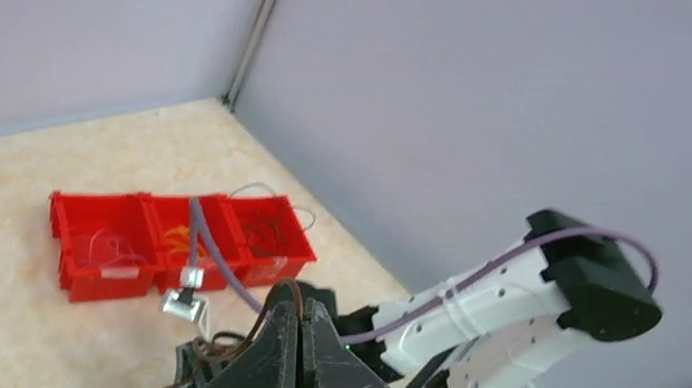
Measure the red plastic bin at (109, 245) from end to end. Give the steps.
Real size ≈ 12.1 cm
Endpoints: (60, 247), (154, 239)
Apparent size = √((154 − 60)² + (247 − 239)²) = 94 px
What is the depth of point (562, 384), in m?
0.923
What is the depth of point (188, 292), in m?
0.520
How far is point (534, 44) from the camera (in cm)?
75.1
